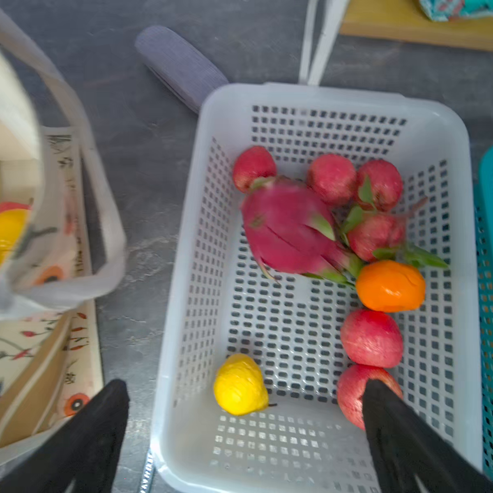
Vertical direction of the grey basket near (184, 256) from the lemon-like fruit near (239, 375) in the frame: up
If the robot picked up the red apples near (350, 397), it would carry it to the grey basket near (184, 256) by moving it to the left in the frame.
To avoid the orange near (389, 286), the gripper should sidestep left.
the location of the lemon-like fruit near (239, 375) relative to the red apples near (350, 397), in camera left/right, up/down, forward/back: 4 inches left, 1 inch up and 0 inches forward
